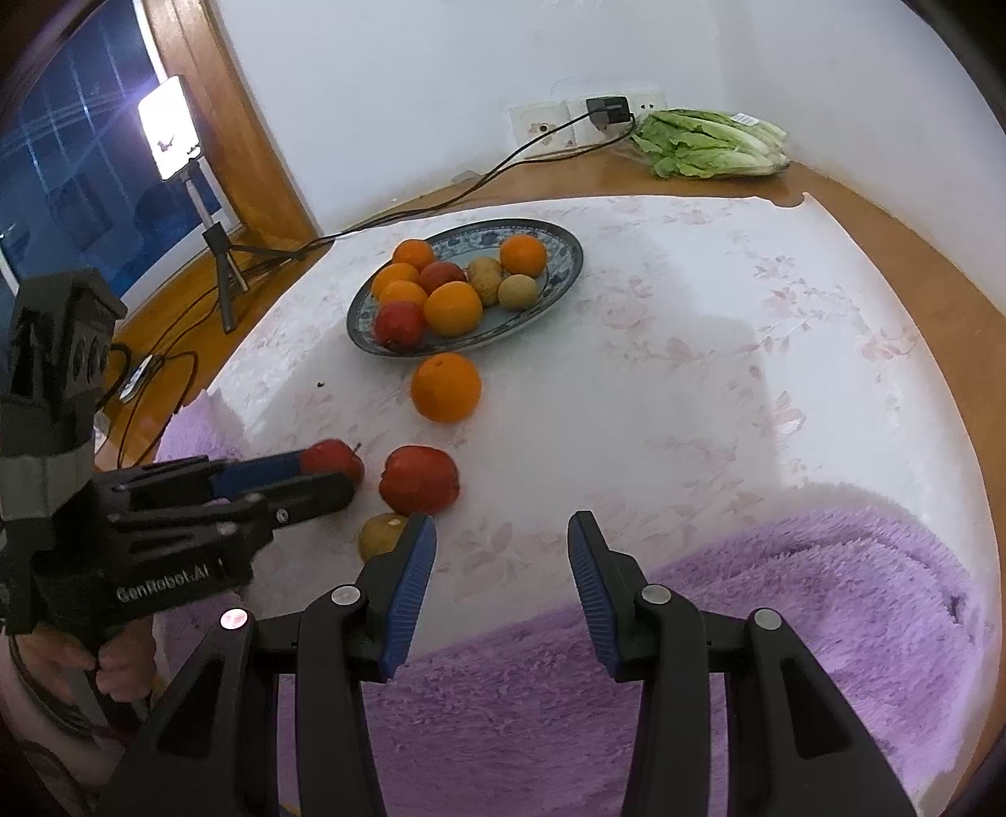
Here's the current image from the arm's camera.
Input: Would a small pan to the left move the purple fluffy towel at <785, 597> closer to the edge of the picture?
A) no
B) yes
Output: B
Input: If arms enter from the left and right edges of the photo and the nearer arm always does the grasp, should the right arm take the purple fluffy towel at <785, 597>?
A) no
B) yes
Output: B
